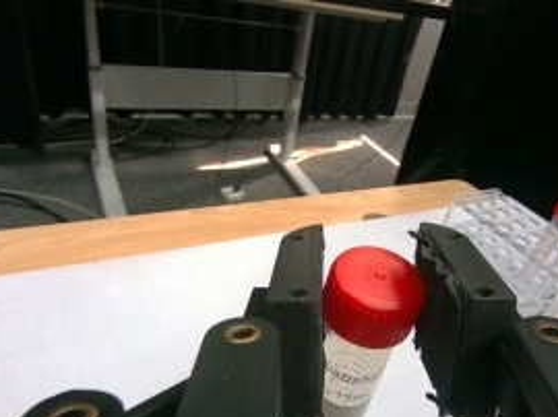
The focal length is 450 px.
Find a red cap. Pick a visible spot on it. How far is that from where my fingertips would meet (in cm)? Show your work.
Where the fingertips would meet: at (366, 278), depth ≈ 11.4 cm
Red cap: at (373, 294), depth ≈ 9.2 cm
Ahead = object depth − fingertip depth = 9.2 − 11.4 = -2.2 cm
Right of the fingertips ≈ -0.1 cm
Down from the fingertips ≈ 0.2 cm
Straight-line distance = √(ahead² + right² + down²) = √((-2.2)² + (-0.1)² + 0.2²) = 2.2 cm
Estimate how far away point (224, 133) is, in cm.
215.7
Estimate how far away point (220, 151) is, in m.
1.99
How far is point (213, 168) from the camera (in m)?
1.86
